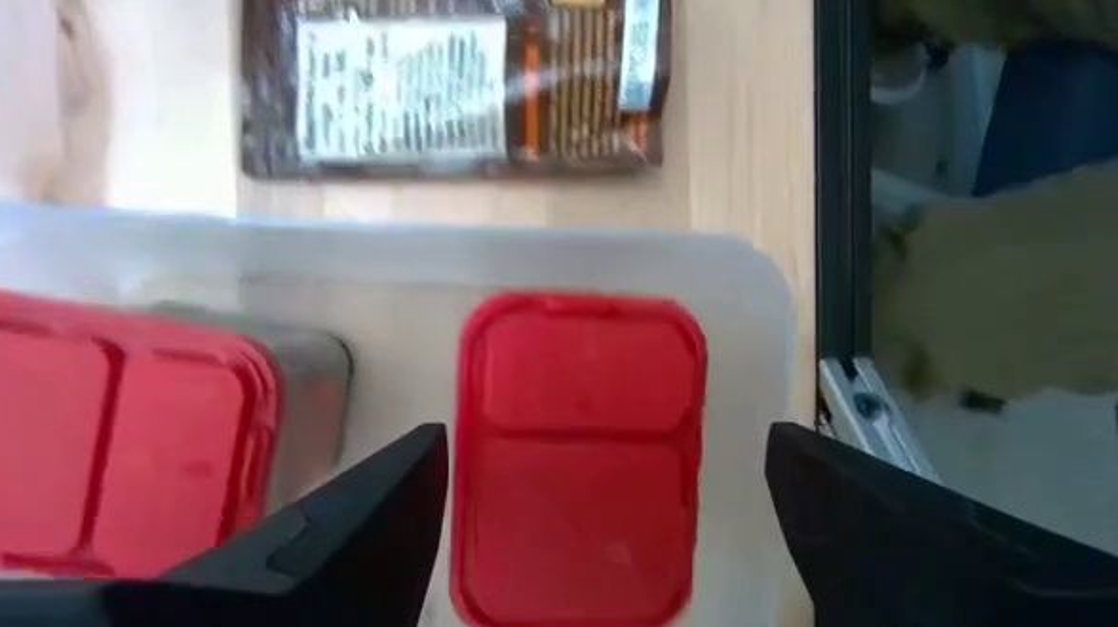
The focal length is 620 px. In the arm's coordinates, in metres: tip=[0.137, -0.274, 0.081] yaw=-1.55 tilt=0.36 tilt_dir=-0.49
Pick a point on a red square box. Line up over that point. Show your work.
Red square box: at (578, 456)
Where the gripper would land: (597, 451)
Error right in the image: about -0.004 m
Error up in the image: about 0.000 m
Image right, in the arm's axes = (cos(yaw), sin(yaw)) = (cos(-1.55), sin(-1.55)) = (0.021, -1.000)
Image up, in the arm's axes = (-sin(yaw), cos(yaw)) = (1.000, 0.021)
Move = error right * image right + error up * image up = -0.004 * (0.021, -1.000) + 0.000 * (1.000, 0.021) = (0.000, 0.004) m
New position = tip + move = (0.137, -0.274) + (0.000, 0.004) = (0.137, -0.270) m
Length of the move = sqrt(0.000^2 + 0.004^2) = 0.004 m
Lined up before the move (within 0.02 m)? 0.004 < 0.02, so yes
